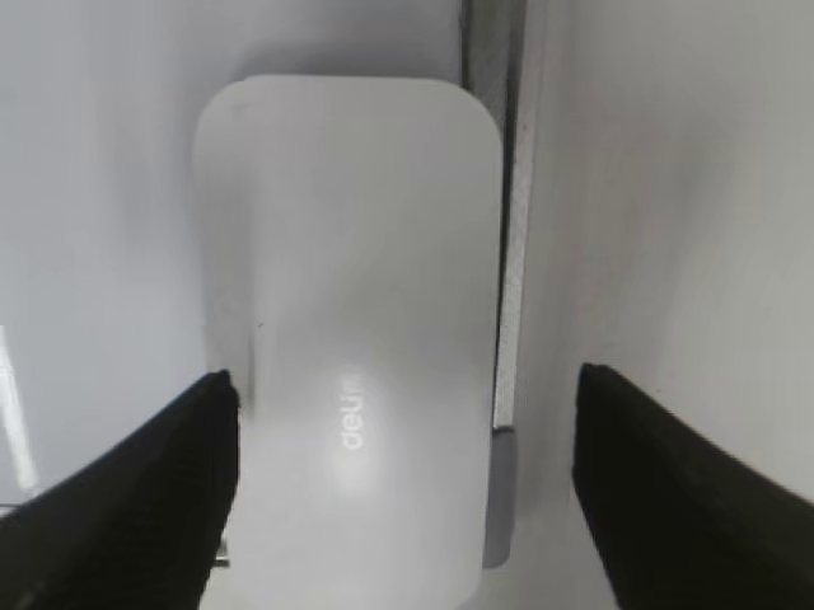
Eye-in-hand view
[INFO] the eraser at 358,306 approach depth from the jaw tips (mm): 22
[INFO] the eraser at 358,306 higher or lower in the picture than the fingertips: higher
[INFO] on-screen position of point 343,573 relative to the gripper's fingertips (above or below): below
